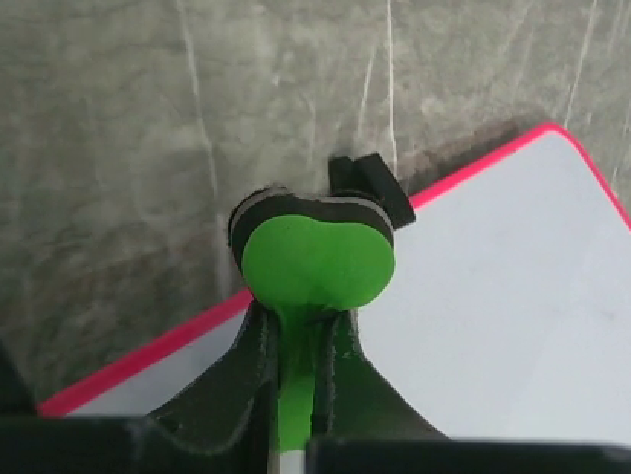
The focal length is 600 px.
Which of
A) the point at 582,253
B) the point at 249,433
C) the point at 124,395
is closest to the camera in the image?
the point at 249,433

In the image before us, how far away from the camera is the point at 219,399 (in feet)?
0.279

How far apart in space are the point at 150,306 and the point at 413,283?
9.9 cm

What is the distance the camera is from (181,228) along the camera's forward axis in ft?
0.665

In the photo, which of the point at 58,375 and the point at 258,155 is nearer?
the point at 58,375

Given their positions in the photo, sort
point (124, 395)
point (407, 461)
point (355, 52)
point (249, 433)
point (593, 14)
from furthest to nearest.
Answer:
point (593, 14), point (355, 52), point (124, 395), point (249, 433), point (407, 461)

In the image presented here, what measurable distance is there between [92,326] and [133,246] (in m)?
0.028

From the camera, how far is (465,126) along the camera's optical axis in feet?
1.018

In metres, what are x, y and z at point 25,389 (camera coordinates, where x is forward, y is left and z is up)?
(0.143, 0.069, -0.036)

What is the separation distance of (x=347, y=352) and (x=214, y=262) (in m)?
0.117

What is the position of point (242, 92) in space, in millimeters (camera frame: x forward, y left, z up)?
(209, 25, 50)

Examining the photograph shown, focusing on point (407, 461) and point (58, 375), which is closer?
point (407, 461)

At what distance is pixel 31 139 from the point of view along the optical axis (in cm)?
16.4

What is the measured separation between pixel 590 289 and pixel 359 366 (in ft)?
0.788

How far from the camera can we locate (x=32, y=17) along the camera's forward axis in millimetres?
158

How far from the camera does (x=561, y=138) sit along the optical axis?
35.2 cm

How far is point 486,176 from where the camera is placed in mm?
292

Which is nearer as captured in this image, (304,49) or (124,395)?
(124,395)

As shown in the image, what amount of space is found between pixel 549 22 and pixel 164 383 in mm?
309

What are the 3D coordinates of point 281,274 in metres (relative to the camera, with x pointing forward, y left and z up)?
(0.128, 0.007, -0.008)

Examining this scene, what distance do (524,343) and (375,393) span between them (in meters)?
0.187

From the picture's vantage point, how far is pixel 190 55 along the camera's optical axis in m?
0.192

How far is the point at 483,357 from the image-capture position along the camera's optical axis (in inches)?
9.35
